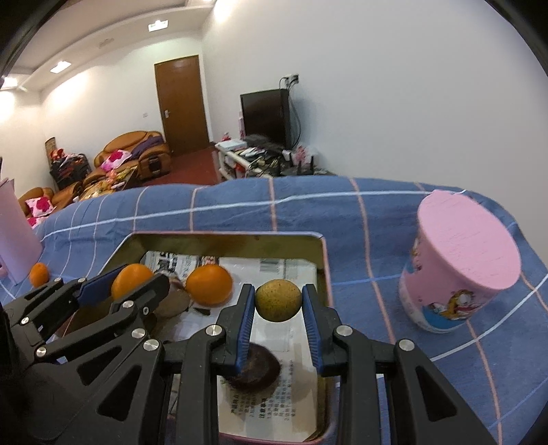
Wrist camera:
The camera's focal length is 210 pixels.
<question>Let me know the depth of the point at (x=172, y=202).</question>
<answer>roughly 22.4 centimeters</answer>
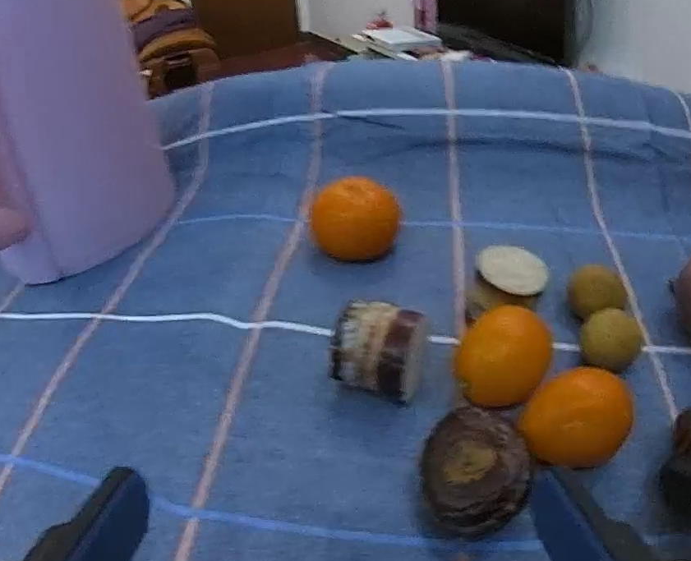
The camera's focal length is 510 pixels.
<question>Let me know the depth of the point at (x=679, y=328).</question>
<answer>roughly 20.3 centimeters</answer>
